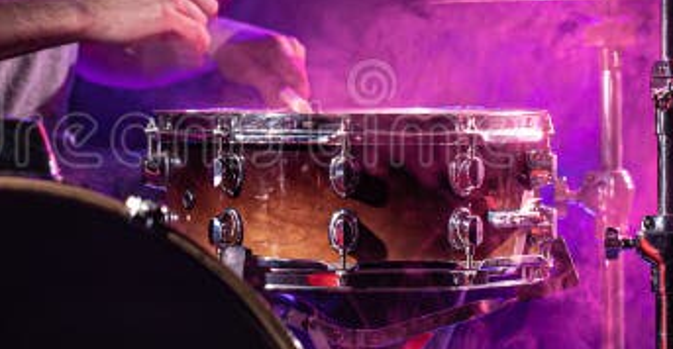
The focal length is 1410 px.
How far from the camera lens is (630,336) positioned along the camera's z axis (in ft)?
10.7

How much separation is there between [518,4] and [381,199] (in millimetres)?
1276

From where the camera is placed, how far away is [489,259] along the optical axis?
2.14 metres

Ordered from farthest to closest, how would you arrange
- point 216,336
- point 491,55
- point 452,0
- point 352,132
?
1. point 491,55
2. point 452,0
3. point 352,132
4. point 216,336

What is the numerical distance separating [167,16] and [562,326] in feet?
5.03

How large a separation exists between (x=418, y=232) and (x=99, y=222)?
79 centimetres

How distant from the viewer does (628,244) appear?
89.9 inches

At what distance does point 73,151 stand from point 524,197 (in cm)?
88

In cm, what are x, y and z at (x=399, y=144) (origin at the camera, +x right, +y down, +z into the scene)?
(9, -4, 206)

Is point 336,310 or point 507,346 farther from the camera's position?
point 507,346

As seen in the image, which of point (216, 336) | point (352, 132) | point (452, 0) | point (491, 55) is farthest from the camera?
point (491, 55)

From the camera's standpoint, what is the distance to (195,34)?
212 cm

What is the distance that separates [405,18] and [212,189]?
1165mm

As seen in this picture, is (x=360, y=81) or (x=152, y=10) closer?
(x=152, y=10)

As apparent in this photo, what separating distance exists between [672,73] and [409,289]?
526 mm

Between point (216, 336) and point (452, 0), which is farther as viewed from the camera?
point (452, 0)

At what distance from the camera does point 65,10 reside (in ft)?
6.78

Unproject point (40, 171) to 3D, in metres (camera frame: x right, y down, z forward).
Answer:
(-0.31, 0.00, 1.45)

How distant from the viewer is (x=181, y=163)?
2.19 m

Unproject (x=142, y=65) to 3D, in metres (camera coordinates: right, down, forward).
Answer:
(-0.37, -0.21, 2.67)

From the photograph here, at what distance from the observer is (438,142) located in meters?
2.08

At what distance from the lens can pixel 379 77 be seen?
3.20 metres

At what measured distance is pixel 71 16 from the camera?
2.07m
